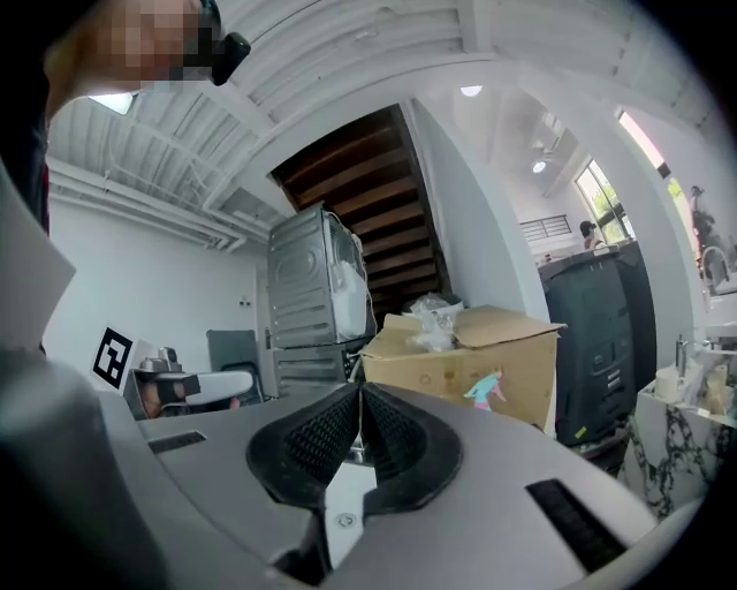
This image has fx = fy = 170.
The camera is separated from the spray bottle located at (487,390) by 1.0 feet.
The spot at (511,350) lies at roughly 1.1 feet from the camera.
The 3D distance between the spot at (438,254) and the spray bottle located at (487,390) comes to 6.5 feet.
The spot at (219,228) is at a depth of 5.2 feet.
